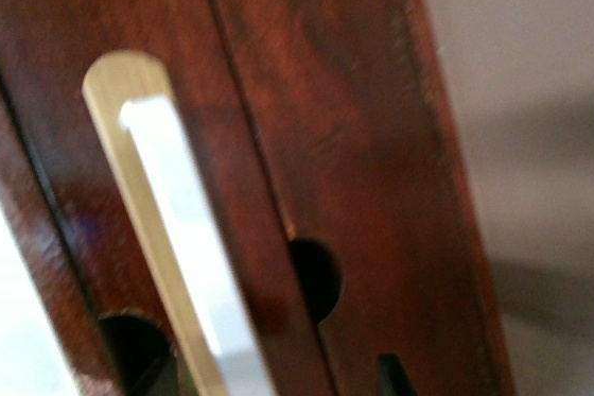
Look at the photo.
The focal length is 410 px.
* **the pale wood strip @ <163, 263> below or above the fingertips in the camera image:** above
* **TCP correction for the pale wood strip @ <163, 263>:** 41 millimetres to the left / 35 millimetres up
